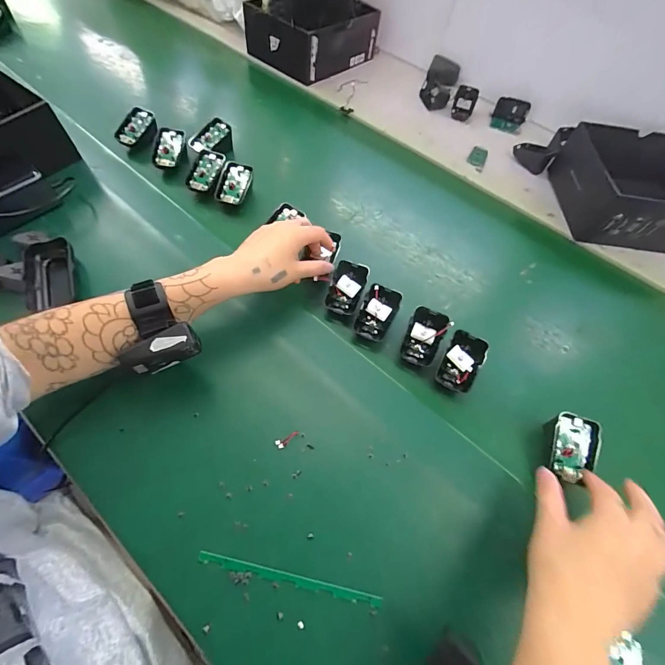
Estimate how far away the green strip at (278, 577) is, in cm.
30.5
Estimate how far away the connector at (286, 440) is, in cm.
36.0
